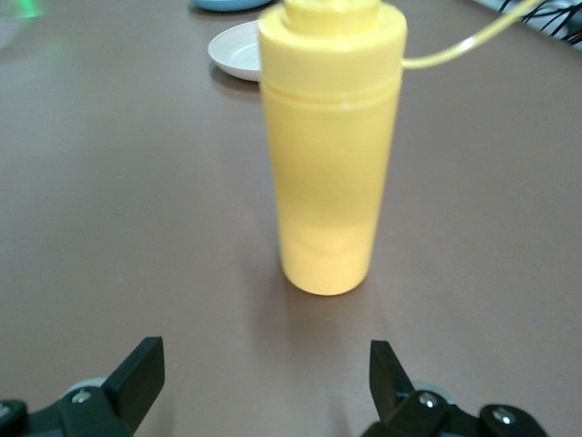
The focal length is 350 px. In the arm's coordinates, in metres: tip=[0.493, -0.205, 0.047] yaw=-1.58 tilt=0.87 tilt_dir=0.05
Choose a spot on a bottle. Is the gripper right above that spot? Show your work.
Bottle: at (330, 52)
Going straight down, the gripper lands at: (280, 384)
Error right in the picture ≈ 0.032 m
Error up in the picture ≈ 0.059 m
Picture right, in the arm's axes = (cos(yaw), sin(yaw)) = (cos(-1.58), sin(-1.58)) = (-0.009, -1.000)
Picture up, in the arm's axes = (-sin(yaw), cos(yaw)) = (1.000, -0.009)
Move = error right × picture right + error up × picture up = 0.032 × (-0.009, -1.000) + 0.059 × (1.000, -0.009) = (0.059, -0.033) m
Goal = tip + move = (0.493, -0.205) + (0.059, -0.033) = (0.552, -0.238) m
Length of the move = √(0.059² + (-0.033)²) = 0.068 m
Lined up (within 0.02 m)? 0.068 ≥ 0.02, so no
